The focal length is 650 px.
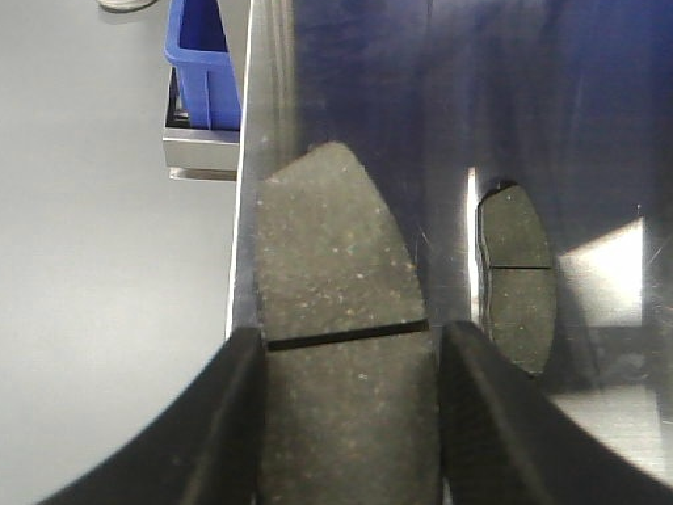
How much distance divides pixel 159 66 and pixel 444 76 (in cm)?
108.8

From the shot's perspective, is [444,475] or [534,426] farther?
[444,475]

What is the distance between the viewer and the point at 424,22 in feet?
1.364

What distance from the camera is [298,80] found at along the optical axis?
0.396 metres

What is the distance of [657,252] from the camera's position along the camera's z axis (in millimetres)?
349

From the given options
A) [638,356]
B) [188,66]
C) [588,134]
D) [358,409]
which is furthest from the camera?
[188,66]

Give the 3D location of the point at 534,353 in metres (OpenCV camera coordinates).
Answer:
(0.097, 0.050, 0.323)

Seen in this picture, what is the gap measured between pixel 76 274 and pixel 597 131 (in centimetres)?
99.2

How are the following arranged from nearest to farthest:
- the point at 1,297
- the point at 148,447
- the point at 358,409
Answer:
the point at 148,447
the point at 358,409
the point at 1,297

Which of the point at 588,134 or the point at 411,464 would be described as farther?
the point at 588,134

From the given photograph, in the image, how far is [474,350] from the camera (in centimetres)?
10.6

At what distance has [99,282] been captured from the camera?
115.2 cm

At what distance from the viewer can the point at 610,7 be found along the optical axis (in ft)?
1.392

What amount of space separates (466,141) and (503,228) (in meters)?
0.061

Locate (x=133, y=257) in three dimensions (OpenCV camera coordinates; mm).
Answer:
(-363, 8, 1172)

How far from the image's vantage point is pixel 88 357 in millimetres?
1099

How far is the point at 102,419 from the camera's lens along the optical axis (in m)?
1.059

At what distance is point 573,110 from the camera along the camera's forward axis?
0.388m

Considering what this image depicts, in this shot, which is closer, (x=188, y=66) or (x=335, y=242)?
(x=335, y=242)

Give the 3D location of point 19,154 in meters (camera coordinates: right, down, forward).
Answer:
(-0.608, -0.190, 1.255)

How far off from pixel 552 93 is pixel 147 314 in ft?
2.919

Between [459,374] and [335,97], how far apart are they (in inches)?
12.14

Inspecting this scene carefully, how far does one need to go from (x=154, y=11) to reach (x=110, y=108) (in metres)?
0.271
